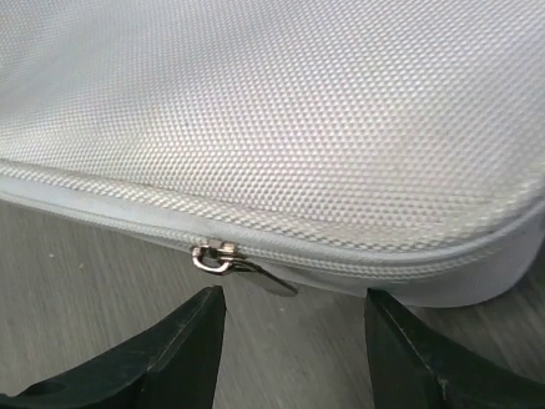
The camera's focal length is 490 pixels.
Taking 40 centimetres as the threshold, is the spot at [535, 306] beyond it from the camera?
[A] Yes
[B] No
[B] No
